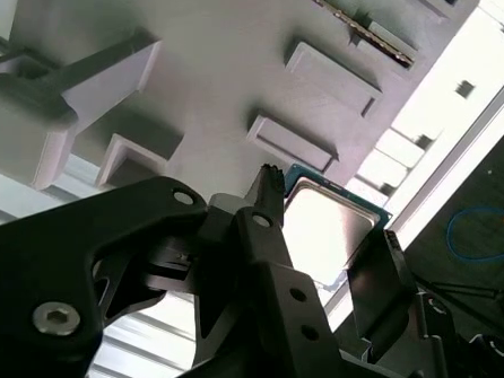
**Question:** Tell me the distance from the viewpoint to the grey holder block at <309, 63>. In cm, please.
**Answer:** approx. 25.0 cm

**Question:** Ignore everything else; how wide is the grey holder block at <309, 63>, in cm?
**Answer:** approx. 1.7 cm

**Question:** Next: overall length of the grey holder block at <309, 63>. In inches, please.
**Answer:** approx. 2.2 in

